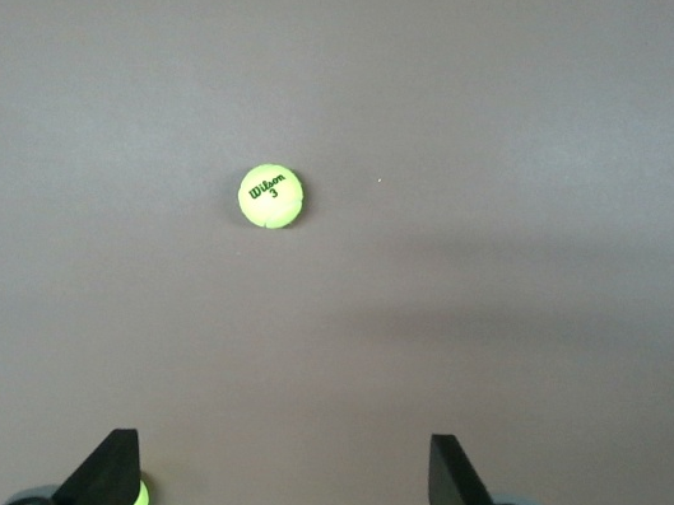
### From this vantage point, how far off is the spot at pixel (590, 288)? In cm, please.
58.9 centimeters.

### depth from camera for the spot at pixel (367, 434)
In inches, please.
23.8 inches.

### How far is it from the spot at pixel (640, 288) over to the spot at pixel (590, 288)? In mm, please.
59 millimeters.

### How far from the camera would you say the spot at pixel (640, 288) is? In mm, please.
591 millimeters.

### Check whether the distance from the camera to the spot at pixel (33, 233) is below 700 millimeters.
Yes.

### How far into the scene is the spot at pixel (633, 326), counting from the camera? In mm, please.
596 millimeters.

